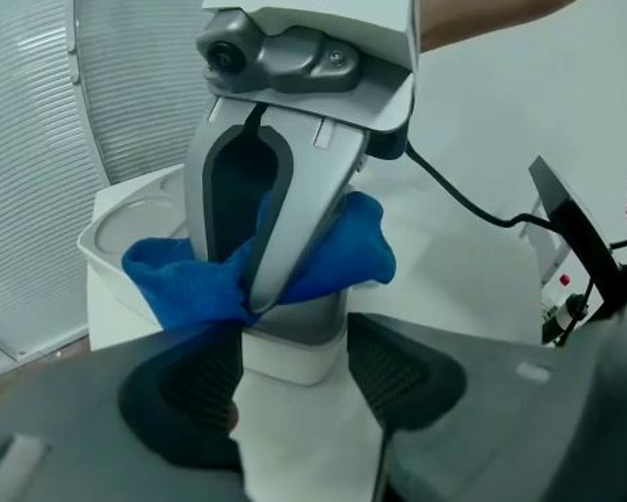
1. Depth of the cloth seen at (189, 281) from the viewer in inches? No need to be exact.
4in.
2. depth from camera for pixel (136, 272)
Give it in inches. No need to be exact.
4in.
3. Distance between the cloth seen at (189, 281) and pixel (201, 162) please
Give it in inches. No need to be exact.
3in.
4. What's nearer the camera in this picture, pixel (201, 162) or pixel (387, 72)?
Pixel (387, 72).
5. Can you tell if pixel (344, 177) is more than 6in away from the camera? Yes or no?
No.
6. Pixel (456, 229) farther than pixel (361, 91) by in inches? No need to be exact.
12in.
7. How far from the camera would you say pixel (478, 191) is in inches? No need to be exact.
20in.
